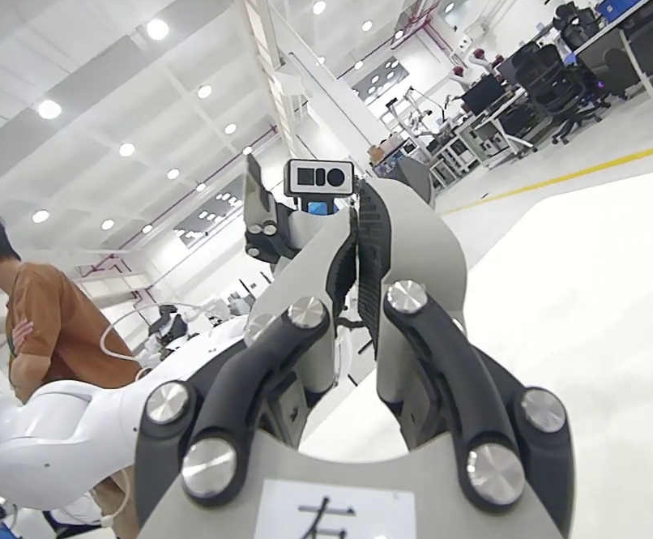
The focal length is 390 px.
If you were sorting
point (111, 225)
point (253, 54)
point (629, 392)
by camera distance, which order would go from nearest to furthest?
point (629, 392)
point (253, 54)
point (111, 225)

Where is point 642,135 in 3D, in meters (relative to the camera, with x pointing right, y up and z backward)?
(2.260, 0.931, -2.506)

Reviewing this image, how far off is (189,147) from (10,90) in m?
2.94

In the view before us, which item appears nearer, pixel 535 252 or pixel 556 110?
pixel 535 252

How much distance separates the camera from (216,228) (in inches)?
248.57

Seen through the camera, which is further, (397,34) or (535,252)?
(397,34)

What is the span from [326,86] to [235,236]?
2.73m

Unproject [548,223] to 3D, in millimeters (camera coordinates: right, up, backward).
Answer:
(344, 70, -576)

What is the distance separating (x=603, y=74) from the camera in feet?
11.28

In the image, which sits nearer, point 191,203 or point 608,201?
point 608,201

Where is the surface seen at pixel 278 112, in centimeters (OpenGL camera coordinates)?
(-77.1, 258.4, -606.1)

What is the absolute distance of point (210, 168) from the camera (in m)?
6.43

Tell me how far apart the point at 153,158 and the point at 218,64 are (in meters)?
1.66

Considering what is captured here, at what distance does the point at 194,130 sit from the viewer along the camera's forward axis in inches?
210.96

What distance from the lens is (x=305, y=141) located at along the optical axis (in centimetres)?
652.8

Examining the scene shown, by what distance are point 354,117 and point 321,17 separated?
62.31 inches

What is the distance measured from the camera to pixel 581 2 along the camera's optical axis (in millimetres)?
3782

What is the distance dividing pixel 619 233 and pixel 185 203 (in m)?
6.61

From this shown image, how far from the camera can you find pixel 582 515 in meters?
0.23

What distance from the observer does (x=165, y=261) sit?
6.34 metres

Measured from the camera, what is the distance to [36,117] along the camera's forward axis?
341.1 cm

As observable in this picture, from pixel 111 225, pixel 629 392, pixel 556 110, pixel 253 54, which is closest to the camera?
pixel 629 392

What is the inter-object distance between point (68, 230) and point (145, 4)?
372.1 cm
